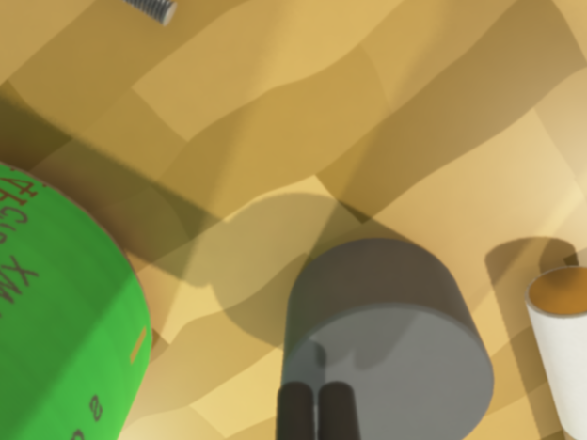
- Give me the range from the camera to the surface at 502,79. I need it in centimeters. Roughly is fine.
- Approximately 8 centimeters.
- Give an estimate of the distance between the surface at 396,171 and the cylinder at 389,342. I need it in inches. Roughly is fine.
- Approximately 1 inch.
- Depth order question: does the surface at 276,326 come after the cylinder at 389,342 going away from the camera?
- Yes.
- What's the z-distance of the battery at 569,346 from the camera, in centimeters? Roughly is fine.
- Approximately 9 centimeters.
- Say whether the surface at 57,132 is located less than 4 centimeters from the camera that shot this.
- No.
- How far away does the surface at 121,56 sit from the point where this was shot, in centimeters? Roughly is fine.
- Approximately 8 centimeters.
